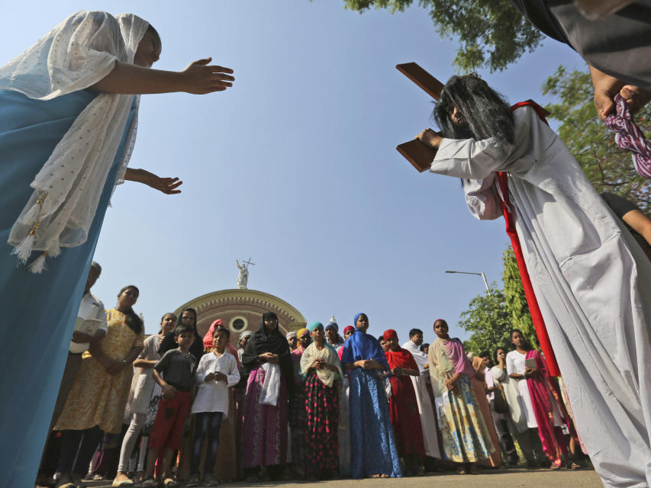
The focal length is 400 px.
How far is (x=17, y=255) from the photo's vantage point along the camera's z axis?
4.74ft

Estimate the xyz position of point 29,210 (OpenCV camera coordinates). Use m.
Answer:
(-1.07, -0.12, 1.46)

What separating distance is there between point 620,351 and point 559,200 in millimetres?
690

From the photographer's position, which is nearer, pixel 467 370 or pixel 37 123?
pixel 37 123

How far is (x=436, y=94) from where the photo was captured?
2505 mm

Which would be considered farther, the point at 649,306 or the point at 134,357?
the point at 134,357

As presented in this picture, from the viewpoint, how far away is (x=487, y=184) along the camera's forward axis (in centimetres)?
223

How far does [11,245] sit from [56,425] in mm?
3281

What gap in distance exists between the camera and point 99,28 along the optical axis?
6.01 ft

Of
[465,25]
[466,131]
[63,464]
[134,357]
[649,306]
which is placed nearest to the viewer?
[649,306]

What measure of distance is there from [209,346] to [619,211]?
5186 millimetres

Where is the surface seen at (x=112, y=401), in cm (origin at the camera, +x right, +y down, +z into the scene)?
(-224, 166, 423)

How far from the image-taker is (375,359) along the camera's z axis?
18.7ft

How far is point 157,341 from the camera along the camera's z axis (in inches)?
214

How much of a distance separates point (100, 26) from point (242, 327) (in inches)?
1192

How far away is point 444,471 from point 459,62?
837 cm

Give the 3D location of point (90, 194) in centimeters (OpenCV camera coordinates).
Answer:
(-99, -21, 169)

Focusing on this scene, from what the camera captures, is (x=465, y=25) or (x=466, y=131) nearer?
(x=466, y=131)

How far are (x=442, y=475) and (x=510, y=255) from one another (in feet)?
30.5

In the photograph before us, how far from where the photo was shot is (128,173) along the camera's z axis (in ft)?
8.16

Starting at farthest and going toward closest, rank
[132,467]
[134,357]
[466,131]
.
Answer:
[132,467] → [134,357] → [466,131]

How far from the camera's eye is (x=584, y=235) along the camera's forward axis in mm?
1688

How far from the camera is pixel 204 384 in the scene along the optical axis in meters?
4.80
